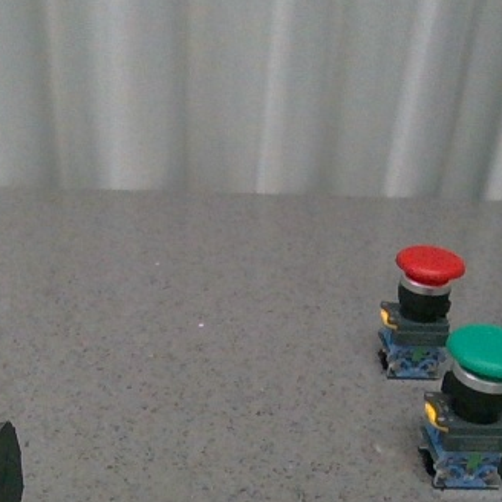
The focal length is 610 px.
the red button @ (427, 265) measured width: 36 millimeters
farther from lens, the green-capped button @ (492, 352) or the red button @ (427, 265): the red button
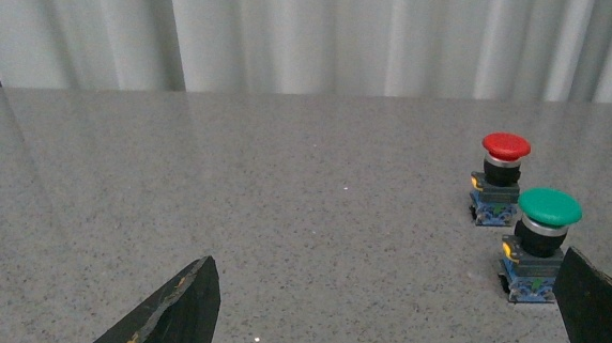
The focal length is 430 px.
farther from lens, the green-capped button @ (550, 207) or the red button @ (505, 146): the red button
